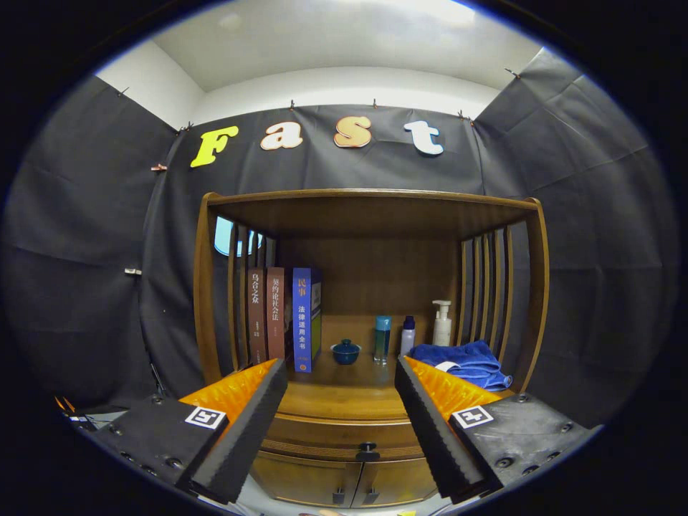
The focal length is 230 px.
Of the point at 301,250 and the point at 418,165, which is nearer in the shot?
the point at 301,250

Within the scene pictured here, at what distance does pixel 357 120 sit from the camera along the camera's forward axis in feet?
3.314

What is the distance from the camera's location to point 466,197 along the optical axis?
0.302 metres

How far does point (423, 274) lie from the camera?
0.654m

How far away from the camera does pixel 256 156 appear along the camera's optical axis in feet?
3.272

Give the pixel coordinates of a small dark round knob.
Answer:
(368,452)

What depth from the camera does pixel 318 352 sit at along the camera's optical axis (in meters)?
0.592

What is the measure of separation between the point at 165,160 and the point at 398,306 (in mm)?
1616

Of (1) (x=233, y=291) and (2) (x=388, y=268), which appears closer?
(1) (x=233, y=291)

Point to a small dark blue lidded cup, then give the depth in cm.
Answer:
(345, 351), 52.7 cm

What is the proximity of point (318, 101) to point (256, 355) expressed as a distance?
143.3cm

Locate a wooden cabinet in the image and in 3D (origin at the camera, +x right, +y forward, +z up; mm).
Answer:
(373, 286), at (85, 665, -93)

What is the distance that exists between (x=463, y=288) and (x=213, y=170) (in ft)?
4.103

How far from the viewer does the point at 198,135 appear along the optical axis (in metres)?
1.054

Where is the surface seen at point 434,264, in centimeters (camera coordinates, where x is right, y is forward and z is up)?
(26.6, 65.4, -2.1)

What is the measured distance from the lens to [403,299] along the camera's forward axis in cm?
65.2

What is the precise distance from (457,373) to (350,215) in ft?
1.237

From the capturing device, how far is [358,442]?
9.70 inches

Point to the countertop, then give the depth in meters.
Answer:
(345, 394), 0.366 meters

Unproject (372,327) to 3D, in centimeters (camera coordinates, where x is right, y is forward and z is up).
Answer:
(8.3, 65.1, -22.9)

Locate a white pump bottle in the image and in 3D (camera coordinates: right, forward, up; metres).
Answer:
(441, 324), at (0.248, 0.534, -0.189)

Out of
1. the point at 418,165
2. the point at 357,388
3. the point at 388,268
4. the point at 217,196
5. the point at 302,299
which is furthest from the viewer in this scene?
the point at 418,165
